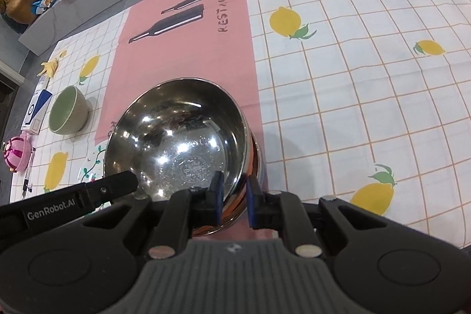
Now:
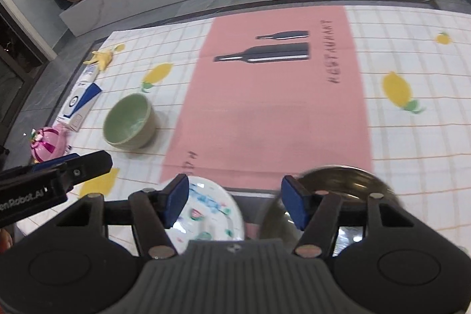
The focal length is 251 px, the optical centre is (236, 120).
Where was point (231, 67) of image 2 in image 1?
[142, 44]
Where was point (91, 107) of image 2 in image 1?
[46, 110]
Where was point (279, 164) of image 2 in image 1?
hidden
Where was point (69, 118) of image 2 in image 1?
[29, 124]
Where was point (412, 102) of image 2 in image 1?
[302, 29]
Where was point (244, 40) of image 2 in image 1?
[152, 18]
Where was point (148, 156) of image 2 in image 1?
[85, 136]
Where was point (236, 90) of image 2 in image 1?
[144, 61]
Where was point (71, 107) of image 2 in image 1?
[30, 114]
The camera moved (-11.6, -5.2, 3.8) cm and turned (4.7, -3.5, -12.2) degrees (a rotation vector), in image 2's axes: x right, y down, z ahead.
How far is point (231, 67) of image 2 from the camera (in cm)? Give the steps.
Same point in image 1: (142, 44)
Lens distortion: too large to triangulate
Estimated depth ≈ 42.9 cm
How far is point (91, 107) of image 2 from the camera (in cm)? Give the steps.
Same point in image 1: (46, 110)
Lens distortion: too large to triangulate
Estimated depth ≈ 50.1 cm
